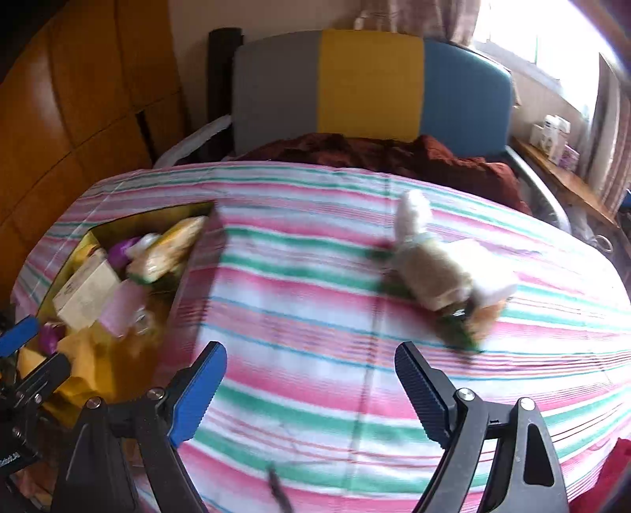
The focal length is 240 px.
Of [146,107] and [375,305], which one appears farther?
[146,107]

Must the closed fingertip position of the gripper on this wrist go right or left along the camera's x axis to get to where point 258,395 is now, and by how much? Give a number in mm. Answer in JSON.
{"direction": "left", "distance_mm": 42}

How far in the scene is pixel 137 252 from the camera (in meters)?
0.248

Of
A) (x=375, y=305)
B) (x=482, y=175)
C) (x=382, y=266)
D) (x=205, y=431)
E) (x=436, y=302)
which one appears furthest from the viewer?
(x=482, y=175)

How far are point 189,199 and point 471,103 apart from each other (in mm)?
941

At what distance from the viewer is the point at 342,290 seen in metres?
0.236

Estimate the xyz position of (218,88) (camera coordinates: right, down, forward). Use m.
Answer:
(-0.420, -0.856, 0.805)

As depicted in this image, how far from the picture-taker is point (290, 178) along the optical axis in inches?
15.01

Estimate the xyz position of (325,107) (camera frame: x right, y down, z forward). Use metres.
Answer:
(0.057, -0.617, 0.731)

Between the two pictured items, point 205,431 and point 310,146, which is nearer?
point 205,431

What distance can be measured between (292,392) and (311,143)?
60.2cm

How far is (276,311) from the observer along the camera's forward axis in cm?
22.4

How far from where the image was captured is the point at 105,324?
0.178 meters

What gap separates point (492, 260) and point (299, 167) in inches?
13.50

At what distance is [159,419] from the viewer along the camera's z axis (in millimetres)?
55

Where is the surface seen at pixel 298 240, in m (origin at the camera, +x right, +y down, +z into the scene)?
(-0.014, -0.041, 0.284)

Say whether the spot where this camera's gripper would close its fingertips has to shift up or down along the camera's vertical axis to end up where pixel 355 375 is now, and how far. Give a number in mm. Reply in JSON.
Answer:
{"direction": "down", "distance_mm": 44}

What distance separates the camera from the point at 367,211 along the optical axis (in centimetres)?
31.6

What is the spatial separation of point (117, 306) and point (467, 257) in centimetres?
37.8

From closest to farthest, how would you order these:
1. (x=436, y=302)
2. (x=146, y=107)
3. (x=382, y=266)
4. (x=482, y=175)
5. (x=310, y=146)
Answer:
(x=436, y=302)
(x=382, y=266)
(x=482, y=175)
(x=310, y=146)
(x=146, y=107)

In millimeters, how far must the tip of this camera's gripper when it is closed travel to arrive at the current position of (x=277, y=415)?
82

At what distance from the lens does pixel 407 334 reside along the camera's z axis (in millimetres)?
204

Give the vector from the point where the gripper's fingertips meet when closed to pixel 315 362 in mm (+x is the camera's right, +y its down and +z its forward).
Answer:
(3, 35, 62)

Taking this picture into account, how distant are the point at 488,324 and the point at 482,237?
164 millimetres

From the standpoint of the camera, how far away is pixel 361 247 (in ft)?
0.894

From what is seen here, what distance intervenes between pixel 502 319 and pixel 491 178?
334 millimetres
